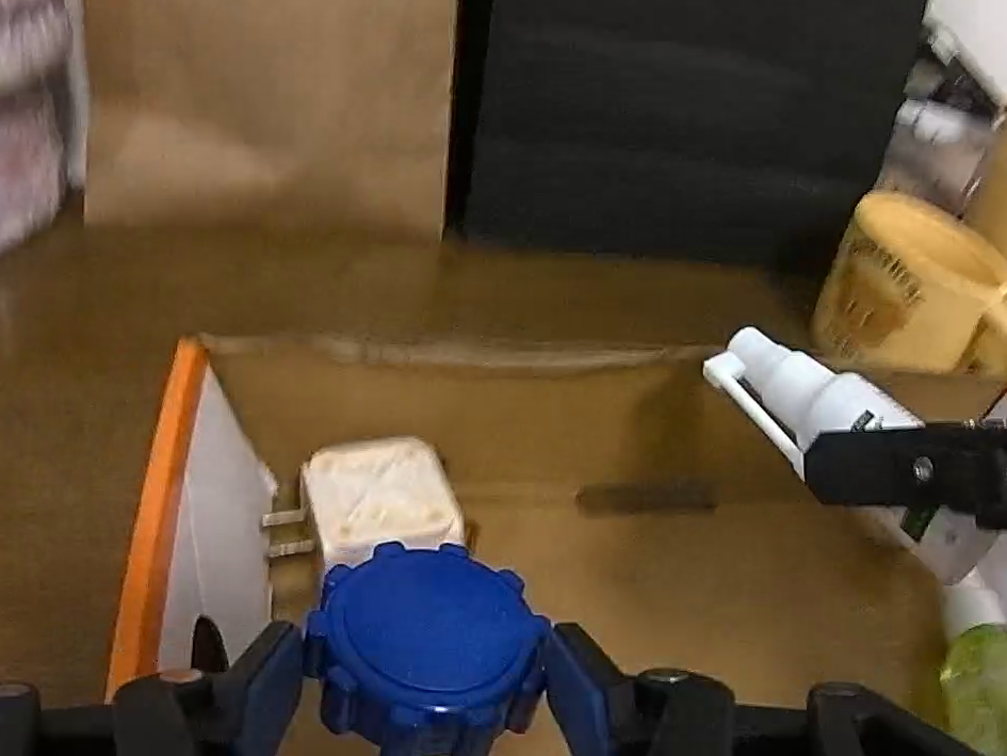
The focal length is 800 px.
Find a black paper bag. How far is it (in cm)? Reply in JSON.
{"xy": [699, 2], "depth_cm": 33.7}
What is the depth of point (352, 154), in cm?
40.2
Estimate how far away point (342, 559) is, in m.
0.228
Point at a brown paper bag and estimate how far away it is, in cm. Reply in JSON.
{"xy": [273, 2], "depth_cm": 35.5}
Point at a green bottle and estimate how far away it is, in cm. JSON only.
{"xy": [992, 695], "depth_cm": 21.0}
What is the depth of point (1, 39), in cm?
31.0
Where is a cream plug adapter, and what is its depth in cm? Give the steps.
Location: (385, 498)
Opposite edges: (308, 512), (451, 486)
Apparent size = sqrt((451 - 308)**2 + (512 - 486)**2) = 145 px
True size ~ 4.4 cm
Depth = focal length * true size / apparent size = 800 * 4.4 / 145 = 24.3 cm
